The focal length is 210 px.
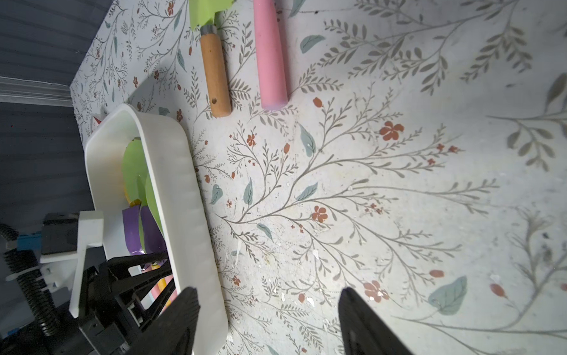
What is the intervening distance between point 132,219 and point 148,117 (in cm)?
19.5

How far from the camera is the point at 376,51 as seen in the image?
16.4 centimetres

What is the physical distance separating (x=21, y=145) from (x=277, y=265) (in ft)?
2.602

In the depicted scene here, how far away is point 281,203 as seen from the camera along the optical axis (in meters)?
0.230

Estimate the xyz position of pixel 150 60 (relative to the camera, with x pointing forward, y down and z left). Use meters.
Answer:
(0.327, -0.173, 0.212)

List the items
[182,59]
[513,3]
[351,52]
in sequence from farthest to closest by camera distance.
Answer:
[182,59]
[351,52]
[513,3]

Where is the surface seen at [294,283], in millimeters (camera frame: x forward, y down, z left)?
(237, 108, -11)

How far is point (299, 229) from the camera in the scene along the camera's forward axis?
0.223 metres

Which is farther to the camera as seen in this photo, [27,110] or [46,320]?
[27,110]

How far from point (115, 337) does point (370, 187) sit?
0.279 metres

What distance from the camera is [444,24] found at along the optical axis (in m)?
0.141

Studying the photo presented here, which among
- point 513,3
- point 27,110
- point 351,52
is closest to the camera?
point 513,3

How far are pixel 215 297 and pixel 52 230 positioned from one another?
0.190m

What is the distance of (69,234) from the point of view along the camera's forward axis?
189 mm

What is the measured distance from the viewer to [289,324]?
249 mm

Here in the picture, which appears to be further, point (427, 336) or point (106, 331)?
point (106, 331)

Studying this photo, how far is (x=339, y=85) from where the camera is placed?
0.181m

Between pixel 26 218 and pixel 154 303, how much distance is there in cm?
60.6

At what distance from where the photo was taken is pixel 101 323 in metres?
0.193

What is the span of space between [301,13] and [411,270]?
8.62 inches

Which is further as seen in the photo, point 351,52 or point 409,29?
point 351,52

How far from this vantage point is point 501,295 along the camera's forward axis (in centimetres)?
14.7

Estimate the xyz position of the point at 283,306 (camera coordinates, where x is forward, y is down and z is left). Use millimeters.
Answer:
(249, 140, 1)
